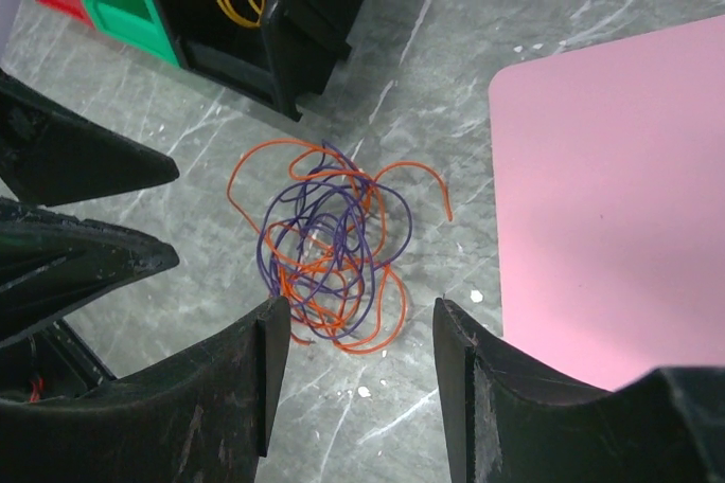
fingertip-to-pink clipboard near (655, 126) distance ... 185 millimeters
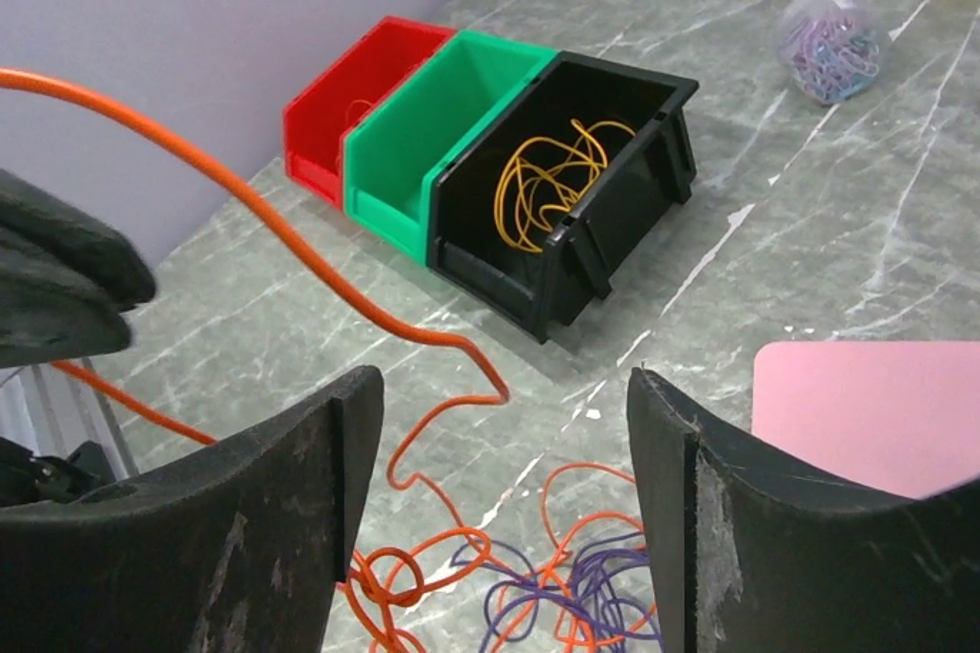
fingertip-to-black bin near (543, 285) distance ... 215 millimeters
